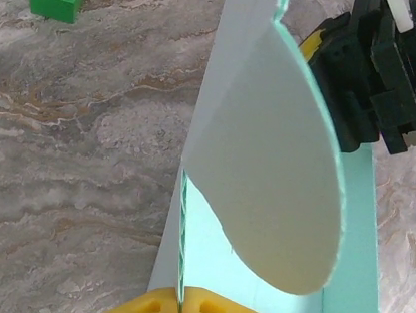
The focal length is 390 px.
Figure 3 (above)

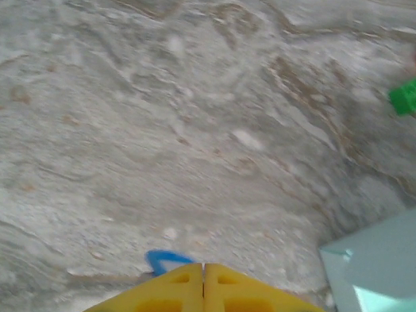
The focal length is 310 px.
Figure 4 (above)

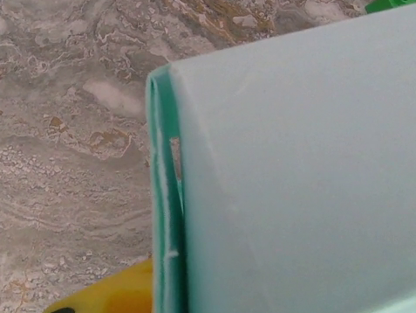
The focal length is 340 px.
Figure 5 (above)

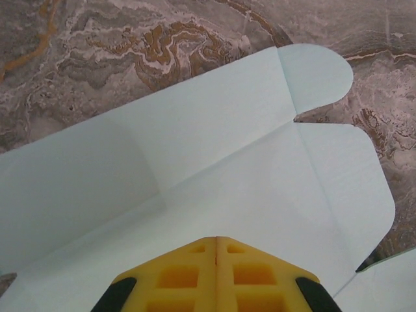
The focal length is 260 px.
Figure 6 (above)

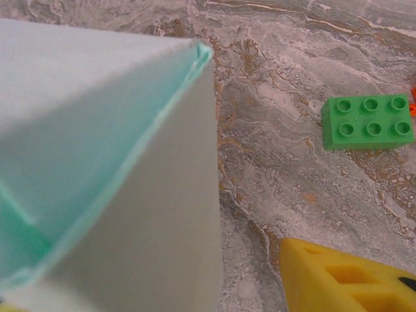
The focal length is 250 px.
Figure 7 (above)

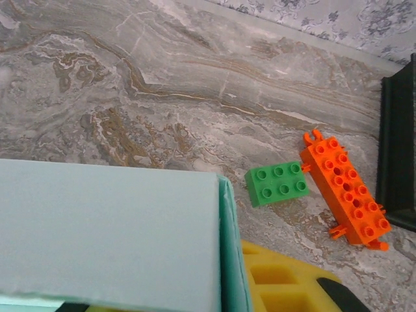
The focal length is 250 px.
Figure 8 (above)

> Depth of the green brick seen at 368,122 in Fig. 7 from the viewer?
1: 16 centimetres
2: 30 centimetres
1
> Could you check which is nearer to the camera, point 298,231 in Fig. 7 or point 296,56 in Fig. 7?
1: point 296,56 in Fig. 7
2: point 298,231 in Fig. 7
2
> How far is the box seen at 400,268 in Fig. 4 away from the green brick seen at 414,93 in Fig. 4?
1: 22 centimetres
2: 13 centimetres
1
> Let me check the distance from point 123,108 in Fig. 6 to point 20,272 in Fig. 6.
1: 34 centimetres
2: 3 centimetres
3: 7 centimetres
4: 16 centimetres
3
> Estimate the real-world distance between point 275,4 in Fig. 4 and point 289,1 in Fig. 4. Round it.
2 centimetres
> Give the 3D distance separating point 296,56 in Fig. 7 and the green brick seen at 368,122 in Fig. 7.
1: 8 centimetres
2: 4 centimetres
1
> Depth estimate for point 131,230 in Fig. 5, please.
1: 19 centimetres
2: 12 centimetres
1
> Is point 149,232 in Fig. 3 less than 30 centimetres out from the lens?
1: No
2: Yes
2
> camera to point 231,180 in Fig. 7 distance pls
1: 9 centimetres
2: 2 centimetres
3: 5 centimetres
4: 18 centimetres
4
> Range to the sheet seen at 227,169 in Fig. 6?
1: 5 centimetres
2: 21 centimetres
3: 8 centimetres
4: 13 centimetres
4
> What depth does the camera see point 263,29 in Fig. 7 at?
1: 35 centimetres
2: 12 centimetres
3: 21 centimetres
3
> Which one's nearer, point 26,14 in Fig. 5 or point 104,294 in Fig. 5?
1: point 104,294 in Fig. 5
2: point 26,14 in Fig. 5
1
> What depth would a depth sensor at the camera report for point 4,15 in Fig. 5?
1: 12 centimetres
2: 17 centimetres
2
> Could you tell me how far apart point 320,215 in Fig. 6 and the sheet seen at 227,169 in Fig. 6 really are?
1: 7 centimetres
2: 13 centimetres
1
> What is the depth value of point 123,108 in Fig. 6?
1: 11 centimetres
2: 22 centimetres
1
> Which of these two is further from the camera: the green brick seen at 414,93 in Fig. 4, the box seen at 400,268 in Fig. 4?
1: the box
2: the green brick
2
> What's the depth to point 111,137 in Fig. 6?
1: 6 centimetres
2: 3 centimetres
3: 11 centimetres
3
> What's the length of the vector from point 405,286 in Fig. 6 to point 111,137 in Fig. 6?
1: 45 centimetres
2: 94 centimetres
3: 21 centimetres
3
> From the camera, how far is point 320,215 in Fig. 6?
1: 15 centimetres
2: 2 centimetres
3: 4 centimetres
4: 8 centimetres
1
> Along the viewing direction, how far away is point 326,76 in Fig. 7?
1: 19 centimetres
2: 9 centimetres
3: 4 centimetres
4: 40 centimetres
1
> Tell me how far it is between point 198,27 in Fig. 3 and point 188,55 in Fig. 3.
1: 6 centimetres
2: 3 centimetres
2
